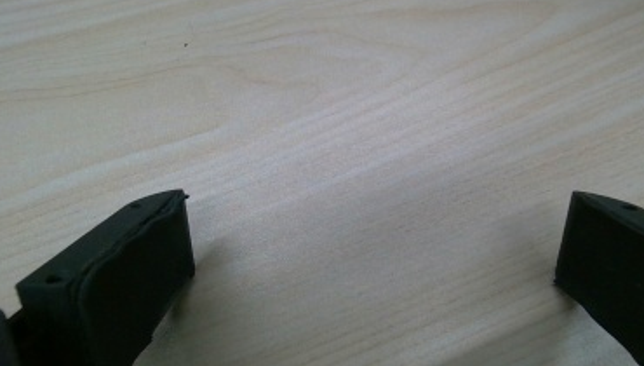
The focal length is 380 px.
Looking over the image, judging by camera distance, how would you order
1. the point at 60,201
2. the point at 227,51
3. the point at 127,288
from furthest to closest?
the point at 227,51, the point at 60,201, the point at 127,288

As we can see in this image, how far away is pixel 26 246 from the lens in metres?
0.10

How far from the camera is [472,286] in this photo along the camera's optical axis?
0.09 meters

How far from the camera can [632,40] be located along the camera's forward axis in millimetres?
128

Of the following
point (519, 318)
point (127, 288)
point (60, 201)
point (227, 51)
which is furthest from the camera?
point (227, 51)

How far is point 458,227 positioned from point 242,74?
0.277 ft

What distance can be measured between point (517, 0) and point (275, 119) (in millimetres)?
103

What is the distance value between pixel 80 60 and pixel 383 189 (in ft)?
0.37

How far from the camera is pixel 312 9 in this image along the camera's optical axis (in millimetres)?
141

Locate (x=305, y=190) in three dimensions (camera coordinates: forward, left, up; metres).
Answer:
(0.108, 0.005, -0.002)

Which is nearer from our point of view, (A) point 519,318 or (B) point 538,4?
(A) point 519,318

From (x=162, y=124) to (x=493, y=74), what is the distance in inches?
4.28

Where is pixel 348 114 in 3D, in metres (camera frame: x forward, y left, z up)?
(0.119, -0.009, 0.022)

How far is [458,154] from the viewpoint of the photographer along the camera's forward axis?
11.1 centimetres

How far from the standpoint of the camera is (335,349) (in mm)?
89

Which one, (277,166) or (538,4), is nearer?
(277,166)

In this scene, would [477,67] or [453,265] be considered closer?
[453,265]

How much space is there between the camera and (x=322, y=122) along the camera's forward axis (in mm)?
118

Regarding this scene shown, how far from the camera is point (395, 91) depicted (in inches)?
4.81

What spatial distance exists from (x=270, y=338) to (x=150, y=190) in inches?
2.14

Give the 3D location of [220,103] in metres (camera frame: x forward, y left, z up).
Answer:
(0.123, 0.032, 0.025)

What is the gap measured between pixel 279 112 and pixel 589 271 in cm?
9.2

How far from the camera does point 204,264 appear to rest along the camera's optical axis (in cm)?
10.0
